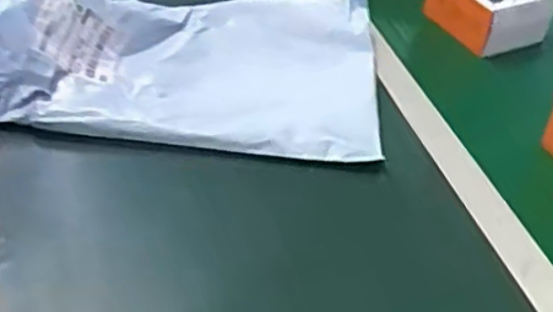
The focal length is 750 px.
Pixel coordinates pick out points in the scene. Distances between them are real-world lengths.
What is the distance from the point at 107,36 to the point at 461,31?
1.325ft

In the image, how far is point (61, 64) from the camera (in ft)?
2.331

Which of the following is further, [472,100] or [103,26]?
[472,100]

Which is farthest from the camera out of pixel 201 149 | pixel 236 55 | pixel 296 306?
pixel 236 55

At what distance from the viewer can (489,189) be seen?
688 millimetres

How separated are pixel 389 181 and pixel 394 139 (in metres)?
0.042

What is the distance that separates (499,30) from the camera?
842 mm

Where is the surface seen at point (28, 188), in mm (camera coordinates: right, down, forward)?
(-217, 28, 653)

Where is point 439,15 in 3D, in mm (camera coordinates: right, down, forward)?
(193, -166, 883)

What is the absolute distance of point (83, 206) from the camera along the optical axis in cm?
65.4

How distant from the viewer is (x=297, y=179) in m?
0.664

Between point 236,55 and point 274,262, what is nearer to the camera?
point 274,262

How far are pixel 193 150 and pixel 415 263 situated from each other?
0.221m

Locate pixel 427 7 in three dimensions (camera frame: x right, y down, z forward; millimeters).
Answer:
(178, -174, 880)

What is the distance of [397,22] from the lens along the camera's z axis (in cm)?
92.0

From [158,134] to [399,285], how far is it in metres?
0.249

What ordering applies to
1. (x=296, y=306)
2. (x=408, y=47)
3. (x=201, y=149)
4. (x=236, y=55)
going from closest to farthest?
(x=296, y=306) < (x=201, y=149) < (x=236, y=55) < (x=408, y=47)

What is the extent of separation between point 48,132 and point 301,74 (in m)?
0.248

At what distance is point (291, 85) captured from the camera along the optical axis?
728 mm

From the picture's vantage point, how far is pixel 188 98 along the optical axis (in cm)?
70.6

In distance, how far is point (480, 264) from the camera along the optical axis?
0.620 metres

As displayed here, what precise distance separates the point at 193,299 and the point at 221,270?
3.3 cm

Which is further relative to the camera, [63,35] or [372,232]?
[63,35]
